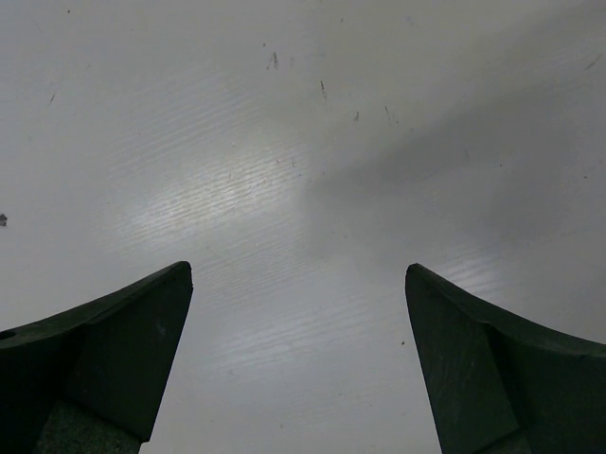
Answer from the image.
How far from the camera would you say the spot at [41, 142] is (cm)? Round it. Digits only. 28
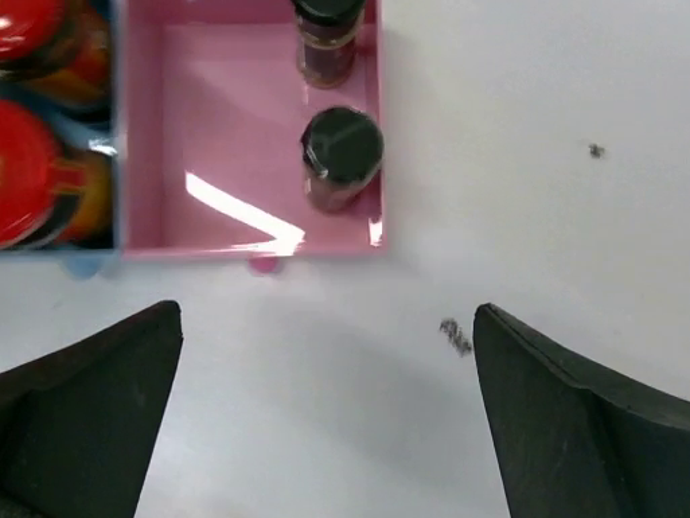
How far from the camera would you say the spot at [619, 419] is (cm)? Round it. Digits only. 7
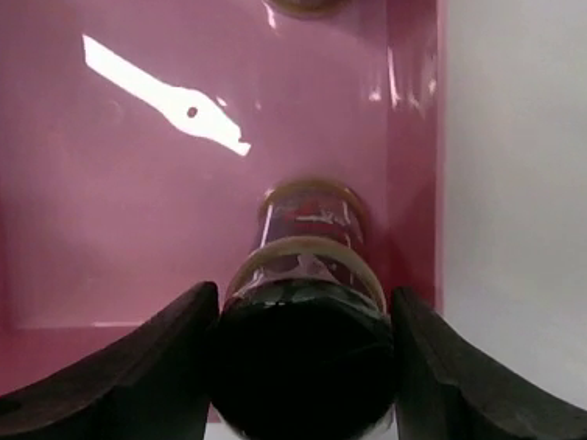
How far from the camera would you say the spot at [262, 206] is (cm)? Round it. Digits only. 22
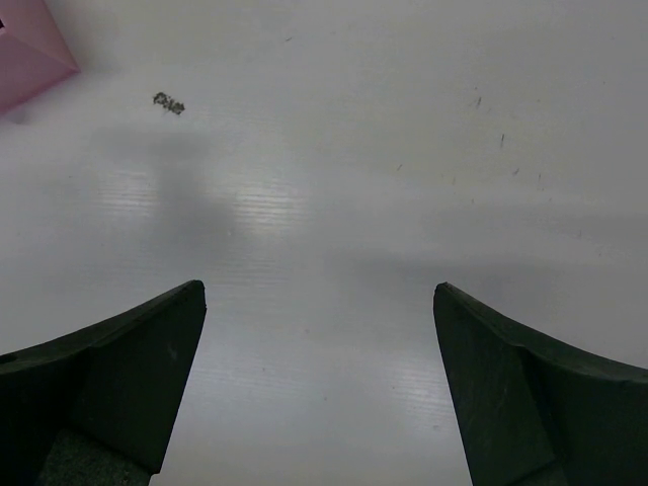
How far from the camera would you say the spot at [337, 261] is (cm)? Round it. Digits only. 34
